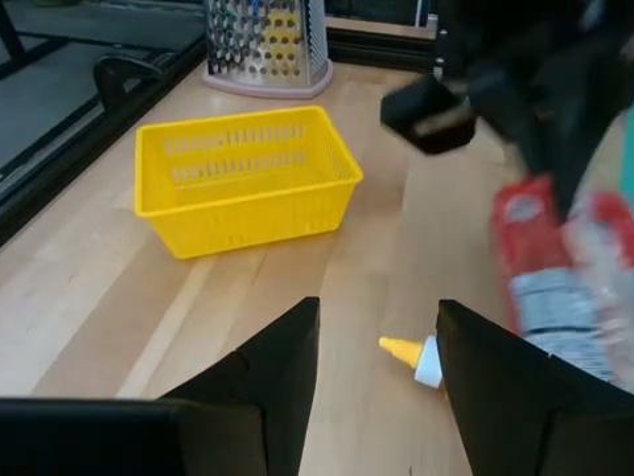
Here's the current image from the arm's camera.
Input: Pixel (x=12, y=60) — depth?
Output: Maybe 95.0in.
Input: between pixel (x=5, y=105) and pixel (x=573, y=31) which is further from camera
Output: The more distant is pixel (x=5, y=105).
Input: Nearer to camera: pixel (x=369, y=81), or pixel (x=416, y=132)?
Output: Pixel (x=416, y=132) sits closer.
Input: how far is pixel (x=5, y=105) from pixel (x=573, y=31) in real life
Output: About 100.9in, straight-line.
Input: Let me know the depth of pixel (x=313, y=209).
Output: Roughly 12.1in.
Input: How far is pixel (x=375, y=324) from me, looking through this camera?
Output: 11.0in from the camera.
Input: What's the spatial distance between pixel (x=375, y=324) and pixel (x=369, y=81)?
Output: That's roughly 14.4in.
